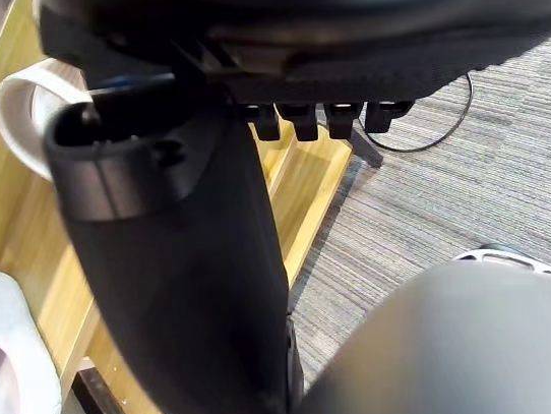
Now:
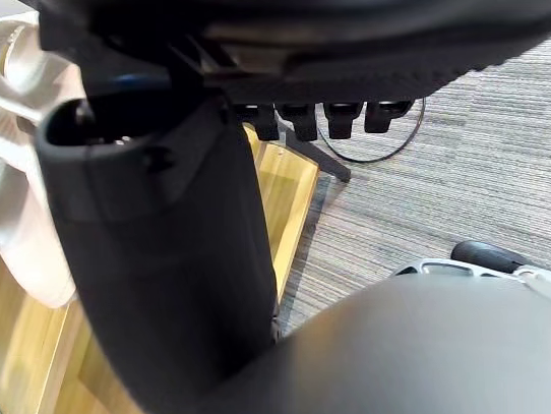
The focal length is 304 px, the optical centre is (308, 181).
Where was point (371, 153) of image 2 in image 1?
[406, 142]
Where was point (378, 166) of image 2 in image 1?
[412, 157]
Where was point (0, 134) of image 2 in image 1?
[67, 81]
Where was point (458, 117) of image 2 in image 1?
[505, 116]
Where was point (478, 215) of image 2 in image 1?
[509, 219]
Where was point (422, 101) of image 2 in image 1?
[468, 95]
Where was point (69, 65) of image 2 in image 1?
hidden
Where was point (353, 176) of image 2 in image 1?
[384, 164]
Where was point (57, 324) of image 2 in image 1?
hidden
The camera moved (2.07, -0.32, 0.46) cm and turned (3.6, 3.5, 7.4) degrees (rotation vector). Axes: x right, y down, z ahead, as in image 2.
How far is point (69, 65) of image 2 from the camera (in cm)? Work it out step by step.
Same point in image 1: hidden, so can't triangulate
Depth by eye: about 23.9 cm
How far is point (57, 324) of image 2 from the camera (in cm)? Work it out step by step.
Same point in image 1: hidden, so can't triangulate
Depth by eye: about 24.4 cm
